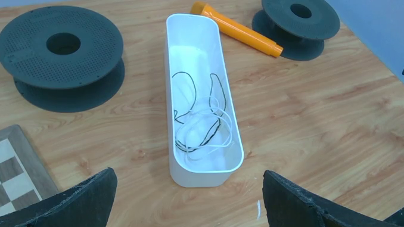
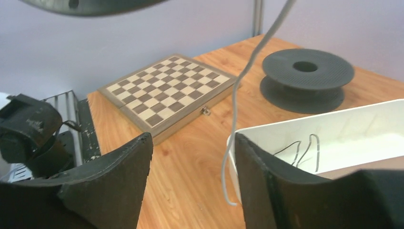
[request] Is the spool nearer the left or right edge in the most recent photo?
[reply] right
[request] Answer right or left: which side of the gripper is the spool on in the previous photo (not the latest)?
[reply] left
